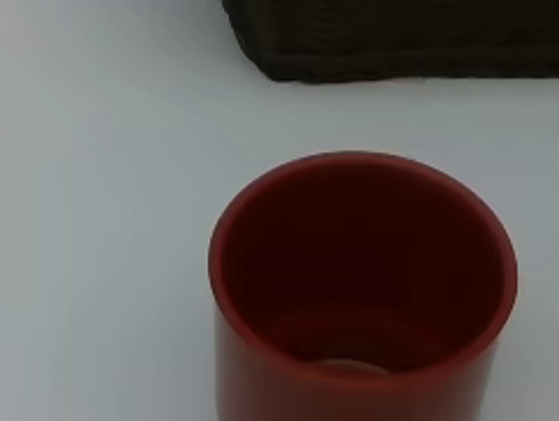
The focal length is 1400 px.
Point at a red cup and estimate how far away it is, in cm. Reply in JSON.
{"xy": [359, 269], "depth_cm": 43.7}
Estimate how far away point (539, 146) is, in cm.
54.5
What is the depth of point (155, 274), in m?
0.498
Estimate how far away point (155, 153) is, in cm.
53.7
